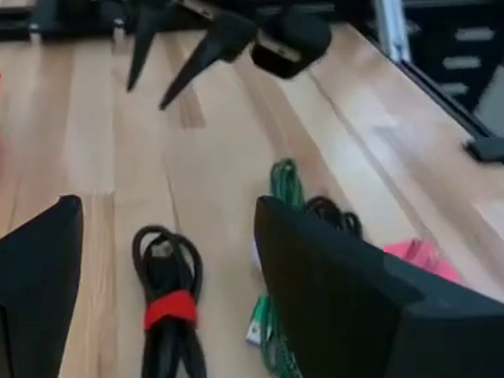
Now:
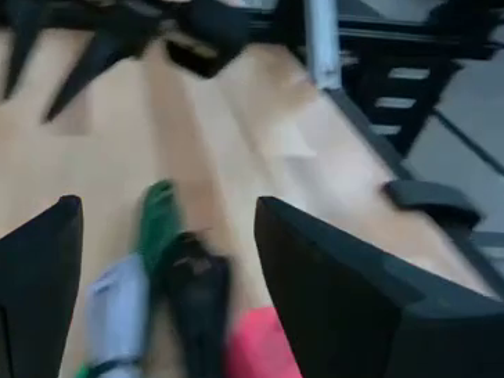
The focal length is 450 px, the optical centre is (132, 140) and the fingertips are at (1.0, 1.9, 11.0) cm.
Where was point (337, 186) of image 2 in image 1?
[423, 148]
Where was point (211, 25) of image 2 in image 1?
[300, 35]
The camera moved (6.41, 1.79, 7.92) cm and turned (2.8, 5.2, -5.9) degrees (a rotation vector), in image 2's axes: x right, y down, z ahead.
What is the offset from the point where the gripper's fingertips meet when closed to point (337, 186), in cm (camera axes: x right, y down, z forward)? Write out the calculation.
In image 1: (423, 148)
Lens distortion: small, but the shift is too small to rely on once the turn is undone
Depth ≈ 32.7 cm
Right of the camera = (x - centre x) · depth / focal length = (337 - 132) · 32.7 / 450 = 14.9 cm
Down from the camera = (y - centre y) · depth / focal length = (186 - 140) · 32.7 / 450 = 3.3 cm
Offset = (right, down, depth) - fingertips = (14.9, 3.3, 32.7) - (1.0, 1.9, 11.0) = (13.9, 1.4, 21.7) cm
Would the fingertips close on that exact spot? no
